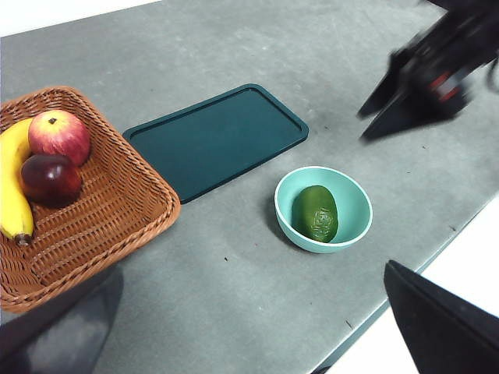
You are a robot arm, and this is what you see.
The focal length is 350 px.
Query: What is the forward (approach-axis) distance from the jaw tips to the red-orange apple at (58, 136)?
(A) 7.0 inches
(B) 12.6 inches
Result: (B) 12.6 inches
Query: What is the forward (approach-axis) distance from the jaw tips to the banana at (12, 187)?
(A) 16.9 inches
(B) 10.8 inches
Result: (B) 10.8 inches
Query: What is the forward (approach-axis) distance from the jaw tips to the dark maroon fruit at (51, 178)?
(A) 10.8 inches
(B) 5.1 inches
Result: (A) 10.8 inches
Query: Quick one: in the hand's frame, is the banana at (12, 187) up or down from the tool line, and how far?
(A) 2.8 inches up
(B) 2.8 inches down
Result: (B) 2.8 inches down
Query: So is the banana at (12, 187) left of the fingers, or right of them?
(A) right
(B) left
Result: (B) left
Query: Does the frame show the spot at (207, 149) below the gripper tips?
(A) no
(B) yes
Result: (A) no
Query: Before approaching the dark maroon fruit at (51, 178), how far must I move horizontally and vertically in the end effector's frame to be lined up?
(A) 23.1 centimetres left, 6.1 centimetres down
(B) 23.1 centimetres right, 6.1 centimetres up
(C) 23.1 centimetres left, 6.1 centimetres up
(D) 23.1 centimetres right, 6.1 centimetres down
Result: (A) 23.1 centimetres left, 6.1 centimetres down
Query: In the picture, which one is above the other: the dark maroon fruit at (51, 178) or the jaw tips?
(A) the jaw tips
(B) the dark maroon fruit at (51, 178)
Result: (B) the dark maroon fruit at (51, 178)
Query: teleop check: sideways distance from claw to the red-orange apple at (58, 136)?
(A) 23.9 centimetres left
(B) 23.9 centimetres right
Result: (A) 23.9 centimetres left
